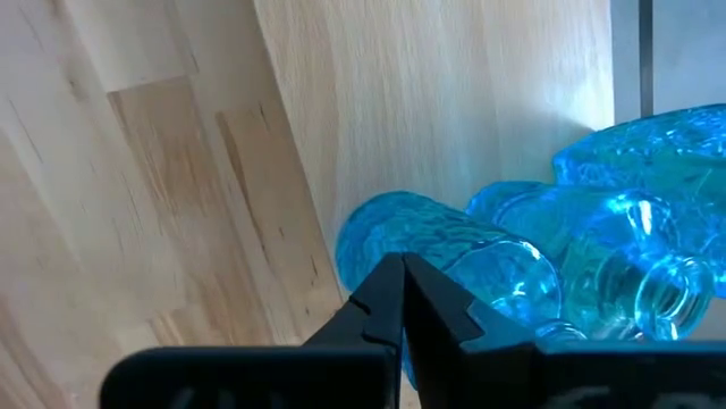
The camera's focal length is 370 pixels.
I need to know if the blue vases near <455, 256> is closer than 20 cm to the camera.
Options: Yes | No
Yes
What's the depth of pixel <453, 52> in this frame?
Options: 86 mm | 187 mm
187 mm
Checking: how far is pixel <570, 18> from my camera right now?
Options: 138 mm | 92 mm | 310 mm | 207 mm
207 mm
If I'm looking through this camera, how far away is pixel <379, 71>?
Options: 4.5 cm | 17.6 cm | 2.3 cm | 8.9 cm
17.6 cm
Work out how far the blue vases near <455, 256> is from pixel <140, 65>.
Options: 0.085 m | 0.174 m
0.174 m
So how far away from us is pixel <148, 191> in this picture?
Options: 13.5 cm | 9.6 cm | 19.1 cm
19.1 cm
